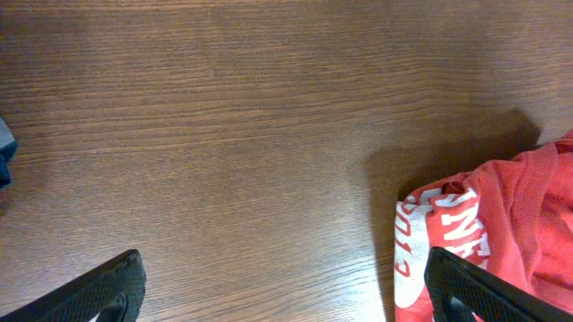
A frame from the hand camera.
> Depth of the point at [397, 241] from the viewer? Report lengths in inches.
It's about 10.6 inches away.
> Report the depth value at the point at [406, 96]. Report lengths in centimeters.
26.6 centimeters, roughly.
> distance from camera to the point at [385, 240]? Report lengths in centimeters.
Somewhere near 28.4 centimeters.
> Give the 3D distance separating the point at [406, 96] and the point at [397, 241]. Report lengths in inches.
I get 5.3 inches.
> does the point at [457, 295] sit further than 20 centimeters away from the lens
No.
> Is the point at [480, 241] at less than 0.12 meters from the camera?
No.
